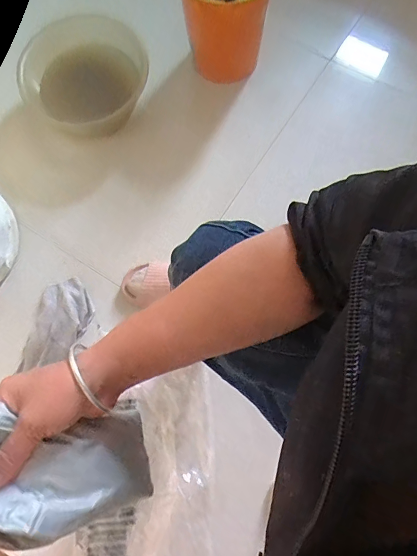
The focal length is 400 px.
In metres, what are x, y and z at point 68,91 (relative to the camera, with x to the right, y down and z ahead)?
(-0.352, -0.470, 0.996)

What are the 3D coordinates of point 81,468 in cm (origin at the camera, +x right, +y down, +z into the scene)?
(-10.0, 15.0, 32.5)

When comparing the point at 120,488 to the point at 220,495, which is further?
the point at 220,495

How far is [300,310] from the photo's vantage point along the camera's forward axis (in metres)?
0.318

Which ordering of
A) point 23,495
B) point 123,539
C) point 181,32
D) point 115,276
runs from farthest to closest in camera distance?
point 181,32, point 115,276, point 123,539, point 23,495

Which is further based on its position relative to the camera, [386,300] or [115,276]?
[115,276]

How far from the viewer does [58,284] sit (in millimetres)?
861

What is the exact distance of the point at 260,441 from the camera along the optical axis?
736 mm

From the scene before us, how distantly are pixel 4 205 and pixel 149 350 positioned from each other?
73.1 cm

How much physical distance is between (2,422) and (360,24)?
127.0cm

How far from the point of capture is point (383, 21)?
1.020 m

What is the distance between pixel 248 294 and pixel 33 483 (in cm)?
21.4

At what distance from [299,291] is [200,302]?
0.077 m

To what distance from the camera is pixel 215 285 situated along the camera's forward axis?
313 mm

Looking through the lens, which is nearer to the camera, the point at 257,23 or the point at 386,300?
the point at 386,300

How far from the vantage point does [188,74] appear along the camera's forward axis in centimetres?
104.7

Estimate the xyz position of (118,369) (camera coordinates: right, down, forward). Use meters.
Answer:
(-0.071, 0.072, 0.320)

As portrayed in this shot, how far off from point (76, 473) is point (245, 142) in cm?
83.3

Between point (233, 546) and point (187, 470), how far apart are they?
141 millimetres

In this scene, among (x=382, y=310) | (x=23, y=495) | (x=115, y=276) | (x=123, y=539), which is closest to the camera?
(x=382, y=310)

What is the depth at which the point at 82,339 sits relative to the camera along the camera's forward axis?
2.684ft

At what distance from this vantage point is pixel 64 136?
97.1 centimetres

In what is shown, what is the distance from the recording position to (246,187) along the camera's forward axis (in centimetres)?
99.3
